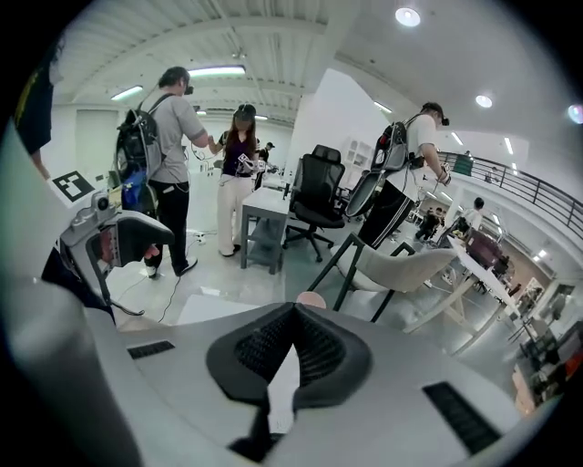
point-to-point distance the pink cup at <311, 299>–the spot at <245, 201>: 111 cm
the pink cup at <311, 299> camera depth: 35 cm
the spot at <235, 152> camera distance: 116 cm
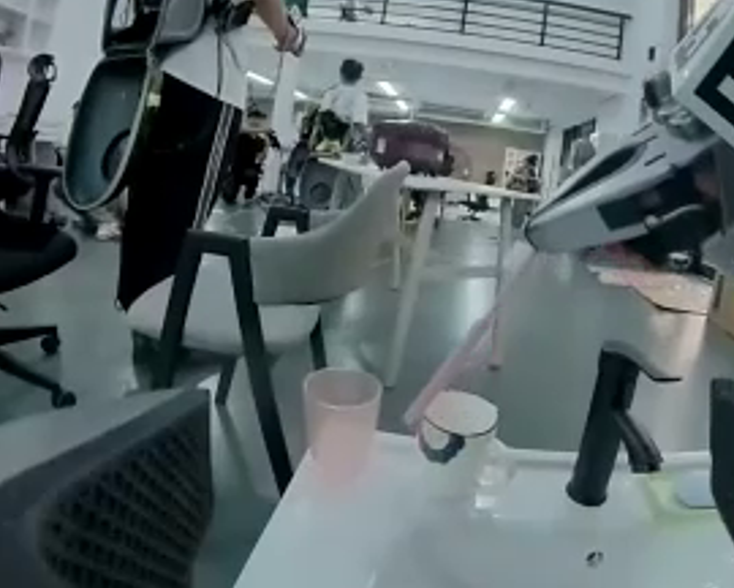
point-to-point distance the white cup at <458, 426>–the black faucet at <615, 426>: 15 cm
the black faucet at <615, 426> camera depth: 36 cm
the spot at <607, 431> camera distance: 37 cm
